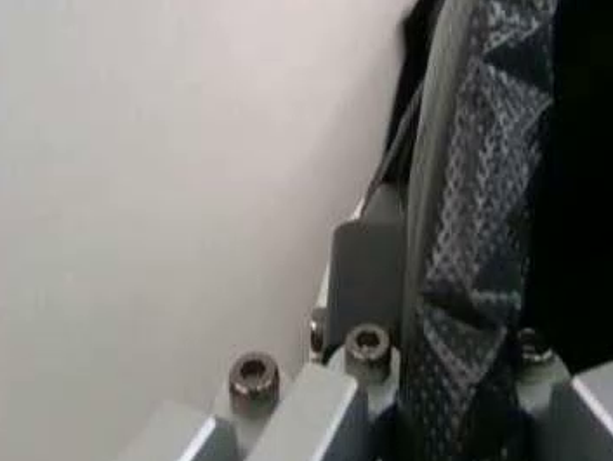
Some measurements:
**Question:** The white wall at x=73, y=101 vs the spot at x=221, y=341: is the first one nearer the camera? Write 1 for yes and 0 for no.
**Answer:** 1

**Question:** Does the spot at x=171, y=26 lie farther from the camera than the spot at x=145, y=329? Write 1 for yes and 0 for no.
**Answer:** 0

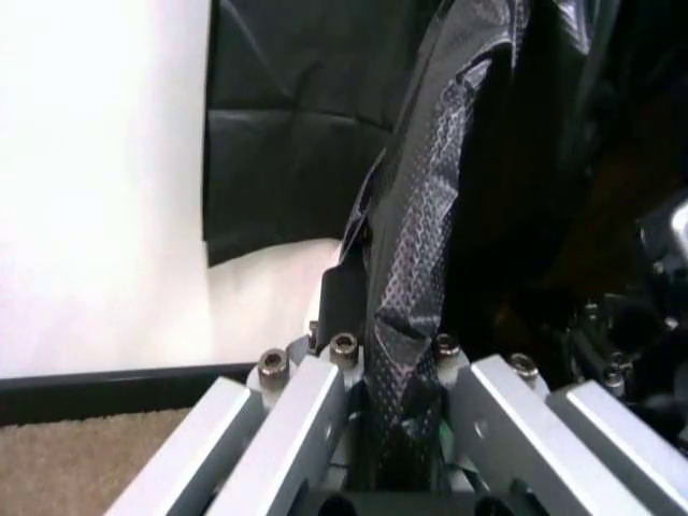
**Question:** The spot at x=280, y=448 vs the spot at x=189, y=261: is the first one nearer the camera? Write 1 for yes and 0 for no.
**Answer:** 1

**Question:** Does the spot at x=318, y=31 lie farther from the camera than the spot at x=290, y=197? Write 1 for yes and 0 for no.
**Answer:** 0

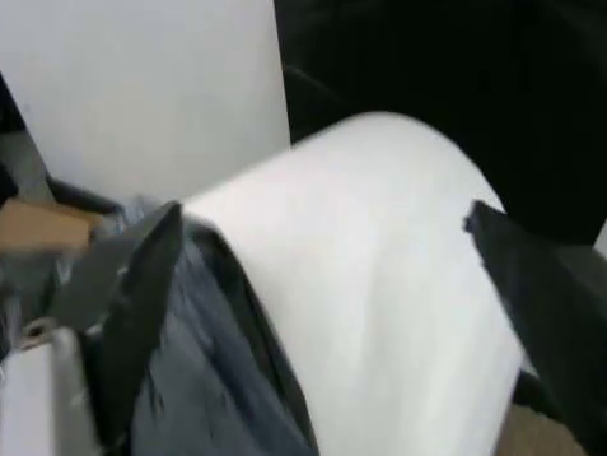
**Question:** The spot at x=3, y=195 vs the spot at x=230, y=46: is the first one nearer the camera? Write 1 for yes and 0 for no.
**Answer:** 0

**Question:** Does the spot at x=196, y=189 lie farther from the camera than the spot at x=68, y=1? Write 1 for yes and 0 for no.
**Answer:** 1

